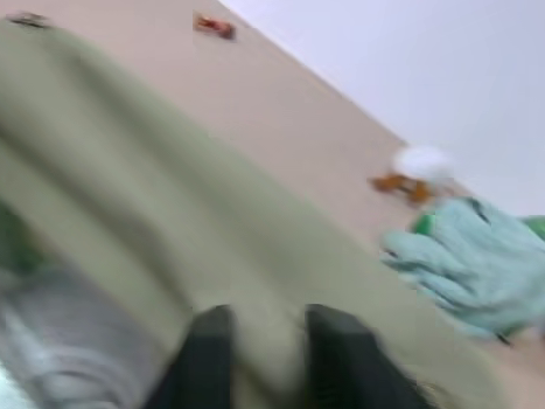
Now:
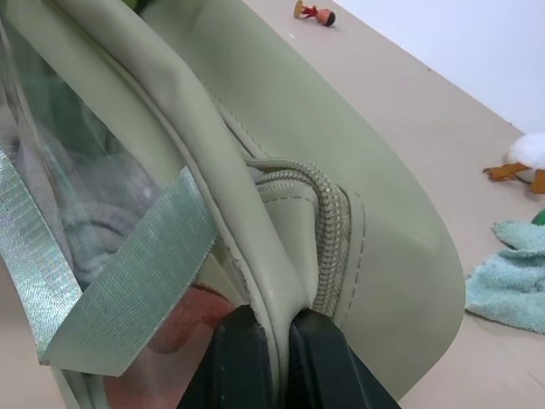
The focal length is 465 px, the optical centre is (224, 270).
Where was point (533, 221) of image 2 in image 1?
[411, 229]
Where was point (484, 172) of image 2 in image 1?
[370, 181]
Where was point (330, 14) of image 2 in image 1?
[230, 28]
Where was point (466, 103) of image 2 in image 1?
[356, 116]
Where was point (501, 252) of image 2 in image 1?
[383, 260]
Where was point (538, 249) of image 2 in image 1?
[414, 257]
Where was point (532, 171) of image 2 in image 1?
[413, 181]
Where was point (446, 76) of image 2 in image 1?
[338, 89]
